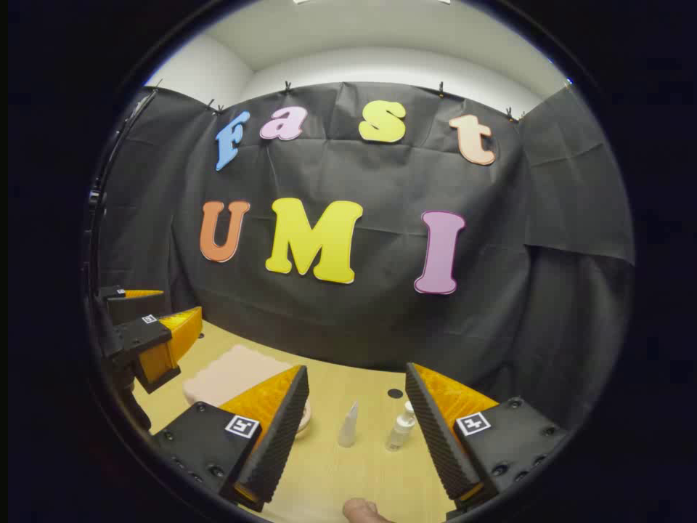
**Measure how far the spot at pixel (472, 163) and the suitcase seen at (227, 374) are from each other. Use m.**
1.276 m

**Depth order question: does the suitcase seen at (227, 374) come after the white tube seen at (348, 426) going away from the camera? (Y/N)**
Y

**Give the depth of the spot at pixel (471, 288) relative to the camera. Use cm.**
73.2 cm

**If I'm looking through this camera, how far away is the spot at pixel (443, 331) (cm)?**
74.9 cm

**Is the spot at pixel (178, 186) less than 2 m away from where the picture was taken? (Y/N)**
Y

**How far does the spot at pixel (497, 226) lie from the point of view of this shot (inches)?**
28.2 in

